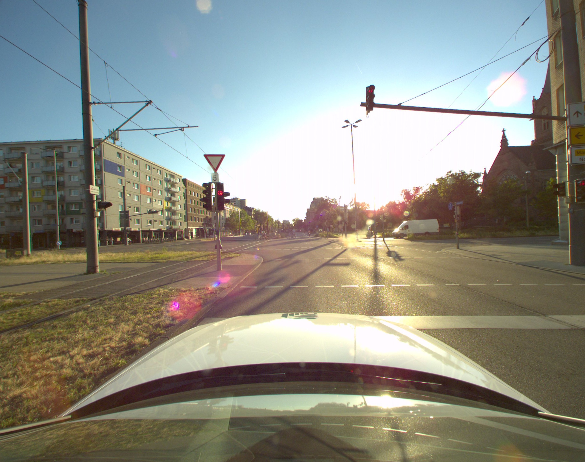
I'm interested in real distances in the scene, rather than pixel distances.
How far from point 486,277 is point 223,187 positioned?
30.8ft

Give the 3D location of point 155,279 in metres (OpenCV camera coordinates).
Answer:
(-4.92, 1.73, 7.65)

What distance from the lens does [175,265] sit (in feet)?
35.3

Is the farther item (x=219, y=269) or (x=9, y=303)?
(x=219, y=269)

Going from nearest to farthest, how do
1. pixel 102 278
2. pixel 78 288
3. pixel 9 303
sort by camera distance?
pixel 9 303
pixel 78 288
pixel 102 278

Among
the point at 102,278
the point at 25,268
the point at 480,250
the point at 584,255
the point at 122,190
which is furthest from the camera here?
the point at 122,190

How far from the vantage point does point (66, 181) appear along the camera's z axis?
43.2 meters

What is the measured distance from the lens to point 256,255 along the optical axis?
14.3m

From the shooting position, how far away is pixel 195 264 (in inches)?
434

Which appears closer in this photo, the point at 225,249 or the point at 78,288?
the point at 78,288

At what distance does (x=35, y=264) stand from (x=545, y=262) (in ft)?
81.6

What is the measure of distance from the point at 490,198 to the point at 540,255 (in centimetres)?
4299

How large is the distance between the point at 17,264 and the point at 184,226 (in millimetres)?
63514

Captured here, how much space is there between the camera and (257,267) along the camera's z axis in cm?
941

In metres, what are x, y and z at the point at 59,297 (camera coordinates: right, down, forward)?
(-6.22, 1.75, 5.74)

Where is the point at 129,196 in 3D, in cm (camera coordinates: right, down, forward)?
(-3801, -739, 4980)

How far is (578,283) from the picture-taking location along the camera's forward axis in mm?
5951

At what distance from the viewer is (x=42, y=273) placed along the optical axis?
903 centimetres

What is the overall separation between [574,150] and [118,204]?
61.8 meters

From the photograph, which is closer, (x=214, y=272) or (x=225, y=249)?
(x=214, y=272)

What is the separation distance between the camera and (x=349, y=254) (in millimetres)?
13605

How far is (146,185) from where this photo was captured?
55.4 meters

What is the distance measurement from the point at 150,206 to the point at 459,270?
65822mm
